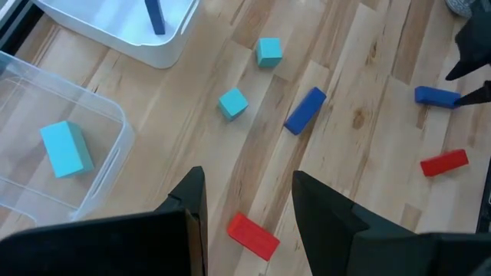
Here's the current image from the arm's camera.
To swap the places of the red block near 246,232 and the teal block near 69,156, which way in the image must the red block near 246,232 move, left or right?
Left
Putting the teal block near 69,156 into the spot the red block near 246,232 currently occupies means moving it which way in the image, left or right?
Right
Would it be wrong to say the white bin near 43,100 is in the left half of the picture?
No
